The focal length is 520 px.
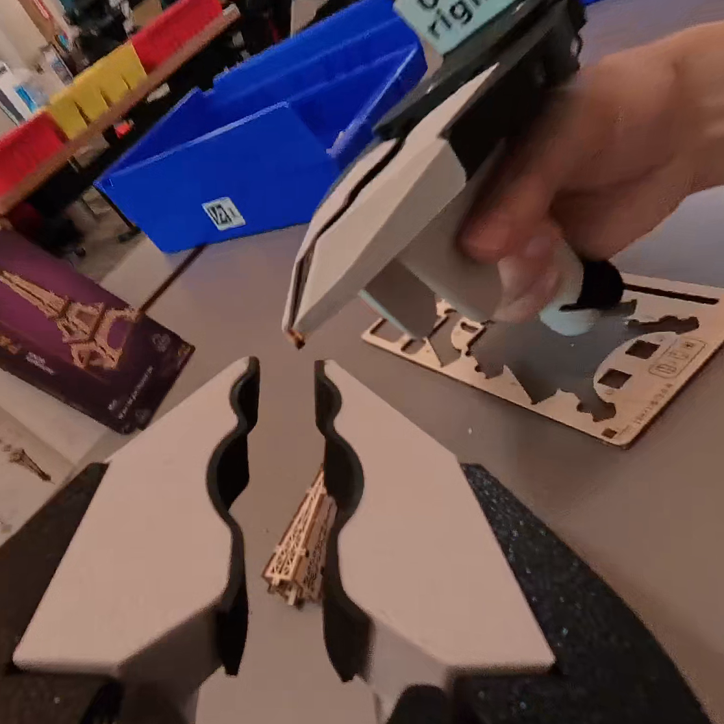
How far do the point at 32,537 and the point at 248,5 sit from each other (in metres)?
4.52

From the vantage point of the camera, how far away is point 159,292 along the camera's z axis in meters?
0.54

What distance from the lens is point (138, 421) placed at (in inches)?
14.41

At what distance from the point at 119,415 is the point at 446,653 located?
0.35m

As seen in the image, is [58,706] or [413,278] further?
[413,278]

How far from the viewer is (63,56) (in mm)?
2048

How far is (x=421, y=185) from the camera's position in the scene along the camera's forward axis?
0.15 m

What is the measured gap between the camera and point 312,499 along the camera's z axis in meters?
0.24

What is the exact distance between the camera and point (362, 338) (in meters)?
0.34

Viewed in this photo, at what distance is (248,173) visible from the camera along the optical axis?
474 mm

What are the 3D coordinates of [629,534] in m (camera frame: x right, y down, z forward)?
(0.091, 0.062, 0.193)

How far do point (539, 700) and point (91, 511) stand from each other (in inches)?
2.69

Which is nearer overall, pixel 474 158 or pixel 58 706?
pixel 58 706

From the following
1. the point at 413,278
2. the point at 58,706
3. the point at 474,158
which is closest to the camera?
the point at 58,706

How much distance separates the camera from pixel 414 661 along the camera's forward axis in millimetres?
63

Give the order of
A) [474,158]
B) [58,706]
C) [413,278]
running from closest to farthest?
[58,706] < [474,158] < [413,278]

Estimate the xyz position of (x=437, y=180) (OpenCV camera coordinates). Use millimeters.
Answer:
(19, -48, 153)

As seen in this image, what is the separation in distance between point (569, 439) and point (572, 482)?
0.02 metres

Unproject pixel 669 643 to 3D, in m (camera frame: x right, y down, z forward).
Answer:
(0.091, 0.086, 0.164)

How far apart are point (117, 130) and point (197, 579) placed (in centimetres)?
223.2

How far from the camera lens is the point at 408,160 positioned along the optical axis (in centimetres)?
15.5

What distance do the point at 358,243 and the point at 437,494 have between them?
0.08 m
